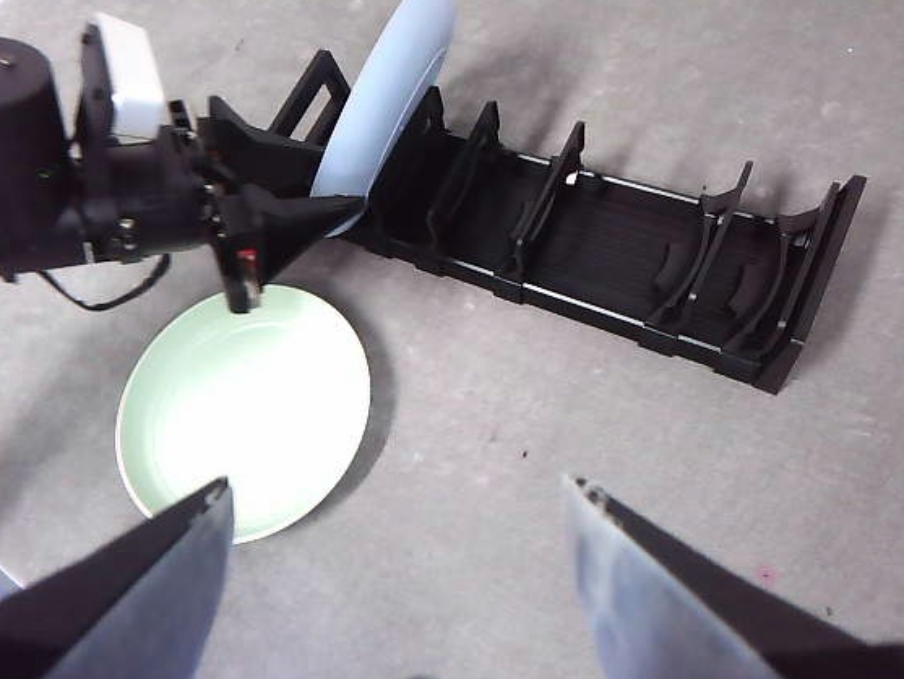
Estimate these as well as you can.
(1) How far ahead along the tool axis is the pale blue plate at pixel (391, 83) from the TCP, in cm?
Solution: 34.0 centimeters
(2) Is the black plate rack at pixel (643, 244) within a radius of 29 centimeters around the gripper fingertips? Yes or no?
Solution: no
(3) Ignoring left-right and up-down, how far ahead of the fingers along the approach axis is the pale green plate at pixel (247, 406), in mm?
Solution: 392 millimeters
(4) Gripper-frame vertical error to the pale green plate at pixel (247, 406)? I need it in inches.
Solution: down 6.6 inches
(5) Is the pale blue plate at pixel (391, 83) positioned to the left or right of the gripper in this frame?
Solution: left
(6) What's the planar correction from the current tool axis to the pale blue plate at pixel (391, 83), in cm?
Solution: left 1.1 centimeters; up 6.5 centimeters
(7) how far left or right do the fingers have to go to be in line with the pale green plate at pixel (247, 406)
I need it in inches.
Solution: left 4.9 inches
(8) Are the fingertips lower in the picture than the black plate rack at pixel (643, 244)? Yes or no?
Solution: yes
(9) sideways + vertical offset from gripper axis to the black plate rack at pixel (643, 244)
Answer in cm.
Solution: right 16.8 centimeters; down 4.4 centimeters
